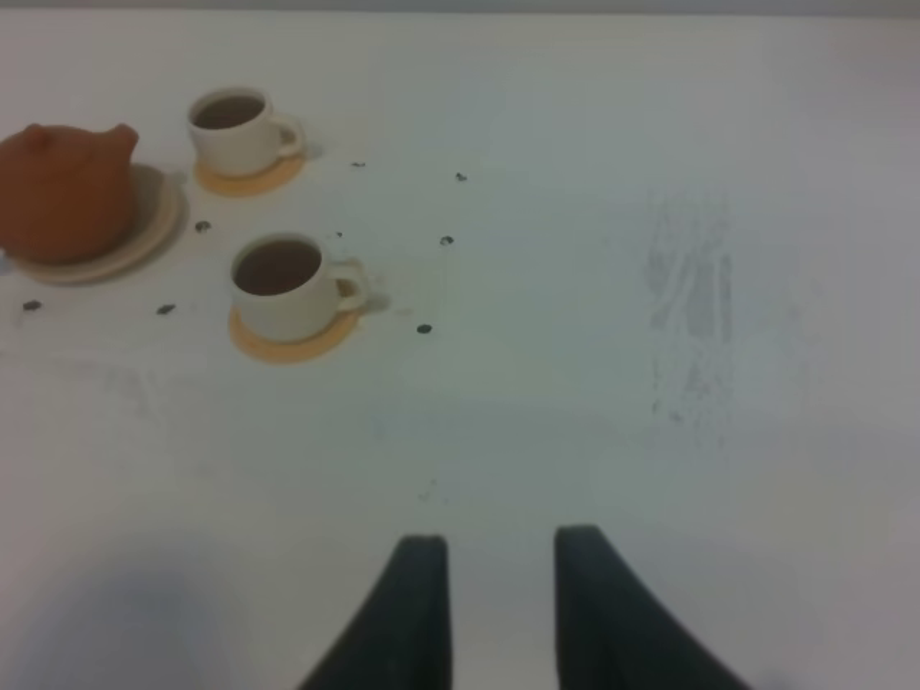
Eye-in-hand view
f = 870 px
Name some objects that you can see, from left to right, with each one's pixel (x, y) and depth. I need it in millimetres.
1. brown clay teapot: [68, 194], 502 mm
2. round beige plate: [158, 196], 573 mm
3. white coffee cup: [233, 131], 547 mm
4. round orange coaster: [250, 344], 478 mm
5. round orange coaster: [283, 170], 582 mm
6. white coffee cup: [285, 286], 476 mm

